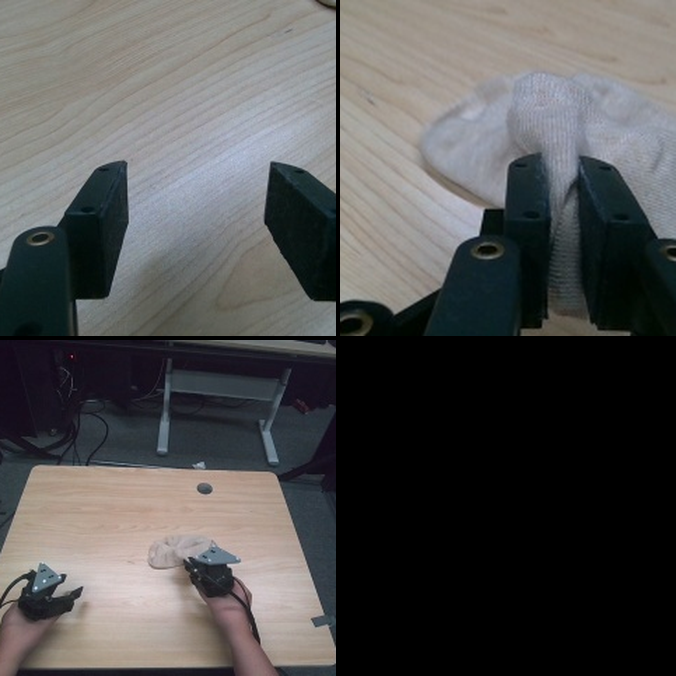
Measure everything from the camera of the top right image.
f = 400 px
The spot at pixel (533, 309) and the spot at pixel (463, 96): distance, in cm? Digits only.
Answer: 15.8
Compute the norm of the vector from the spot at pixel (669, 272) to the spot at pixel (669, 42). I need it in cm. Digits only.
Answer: 23.0
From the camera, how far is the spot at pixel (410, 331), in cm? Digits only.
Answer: 6.5
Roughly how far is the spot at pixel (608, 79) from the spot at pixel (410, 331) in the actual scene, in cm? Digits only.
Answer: 18.2
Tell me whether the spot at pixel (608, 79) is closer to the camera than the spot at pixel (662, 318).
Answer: No
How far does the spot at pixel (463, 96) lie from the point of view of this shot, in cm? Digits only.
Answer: 22.1
